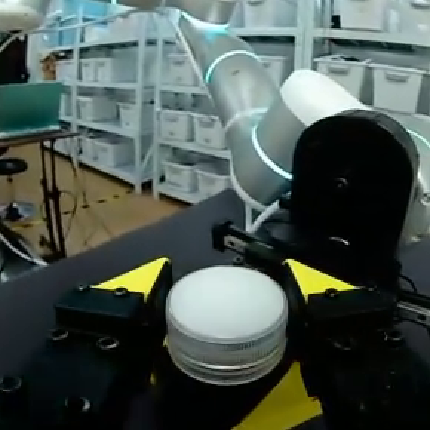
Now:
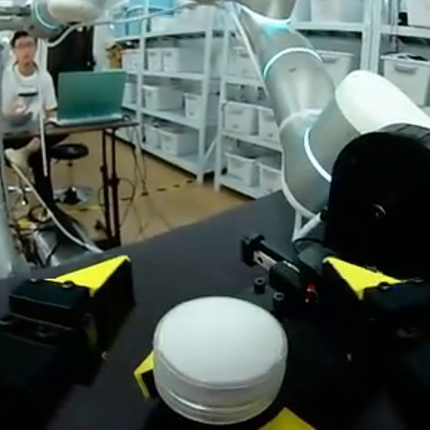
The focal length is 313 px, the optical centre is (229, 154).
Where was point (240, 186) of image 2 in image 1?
[179, 193]
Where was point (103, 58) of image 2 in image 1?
[37, 70]
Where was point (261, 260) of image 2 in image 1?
[232, 243]
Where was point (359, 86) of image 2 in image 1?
[303, 83]
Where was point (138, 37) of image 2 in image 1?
[72, 48]
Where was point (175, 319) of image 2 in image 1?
[185, 289]
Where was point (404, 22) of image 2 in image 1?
[336, 25]
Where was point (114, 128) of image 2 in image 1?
[53, 139]
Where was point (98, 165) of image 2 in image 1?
[38, 178]
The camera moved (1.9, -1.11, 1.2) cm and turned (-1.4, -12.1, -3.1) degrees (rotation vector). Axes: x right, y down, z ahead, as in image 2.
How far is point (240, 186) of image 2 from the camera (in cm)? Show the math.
In image 1: (179, 193)
Lens distortion: small
Corrected for the turn = (179, 193) rotated by (1.4, 12.1, 3.1) degrees = (244, 184)
Disparity in x = 244 - 240 = 4 px, too small to triangulate
Estimated depth ~ 225.9 cm
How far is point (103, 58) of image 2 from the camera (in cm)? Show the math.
In image 1: (37, 70)
Lens distortion: too large to triangulate
Estimated depth ~ 427.4 cm
